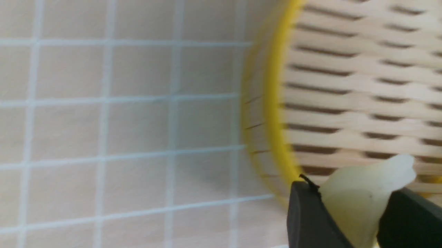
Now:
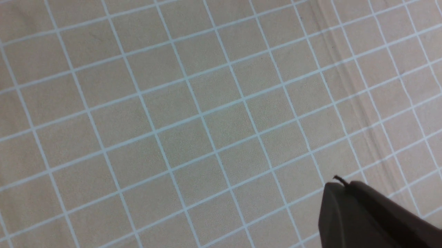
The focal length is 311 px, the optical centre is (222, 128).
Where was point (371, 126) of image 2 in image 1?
out of view
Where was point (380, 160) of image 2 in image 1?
out of view
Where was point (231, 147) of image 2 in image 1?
out of view
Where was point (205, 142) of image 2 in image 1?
out of view
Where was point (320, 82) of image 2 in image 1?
out of view
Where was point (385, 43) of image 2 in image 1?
out of view
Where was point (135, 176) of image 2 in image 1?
out of view
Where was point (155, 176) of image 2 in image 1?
out of view
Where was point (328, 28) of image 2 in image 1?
out of view
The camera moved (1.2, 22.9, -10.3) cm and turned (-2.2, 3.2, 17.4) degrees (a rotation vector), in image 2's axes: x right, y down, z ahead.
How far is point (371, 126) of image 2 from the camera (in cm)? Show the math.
Same point in image 1: out of view, so can't triangulate
Depth ≈ 35.5 cm
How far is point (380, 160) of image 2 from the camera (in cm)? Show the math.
Same point in image 1: out of view, so can't triangulate
Depth ≈ 35.2 cm
